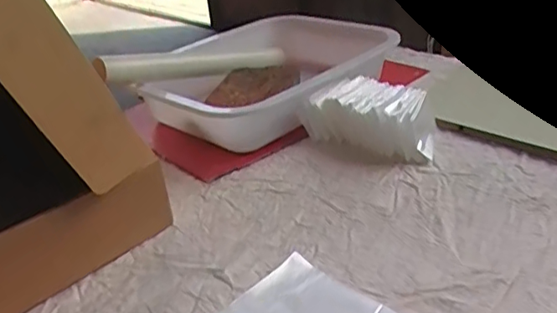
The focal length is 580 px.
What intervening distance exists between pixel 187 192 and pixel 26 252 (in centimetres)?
20.4

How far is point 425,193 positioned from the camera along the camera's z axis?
658 millimetres

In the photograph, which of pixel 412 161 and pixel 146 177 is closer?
pixel 146 177

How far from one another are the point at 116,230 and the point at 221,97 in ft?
0.981

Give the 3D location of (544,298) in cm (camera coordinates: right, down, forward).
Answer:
(23.3, 12.4, 50.7)

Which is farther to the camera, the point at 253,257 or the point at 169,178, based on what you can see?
the point at 169,178

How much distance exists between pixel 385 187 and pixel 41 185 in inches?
15.86

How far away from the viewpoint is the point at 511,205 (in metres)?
0.629

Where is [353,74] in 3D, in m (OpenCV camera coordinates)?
(0.105, -0.115, 0.818)

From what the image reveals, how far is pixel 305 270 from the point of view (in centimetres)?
53.4

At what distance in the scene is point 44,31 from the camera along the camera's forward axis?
1.480 ft

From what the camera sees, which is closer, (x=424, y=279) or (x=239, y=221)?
(x=424, y=279)

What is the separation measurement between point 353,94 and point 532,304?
14.02 inches

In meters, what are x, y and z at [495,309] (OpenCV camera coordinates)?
(0.188, 0.132, 0.502)

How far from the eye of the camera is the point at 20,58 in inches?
17.81

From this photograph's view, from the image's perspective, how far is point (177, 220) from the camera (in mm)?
644

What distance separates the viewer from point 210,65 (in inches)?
37.07

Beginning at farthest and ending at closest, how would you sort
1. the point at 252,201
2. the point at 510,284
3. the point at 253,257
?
the point at 252,201, the point at 253,257, the point at 510,284

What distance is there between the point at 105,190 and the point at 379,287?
276mm

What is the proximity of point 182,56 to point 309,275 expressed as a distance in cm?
49.4

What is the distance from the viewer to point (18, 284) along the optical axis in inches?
21.90

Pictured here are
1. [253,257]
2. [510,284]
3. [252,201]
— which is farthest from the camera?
[252,201]

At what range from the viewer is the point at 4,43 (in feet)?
1.456
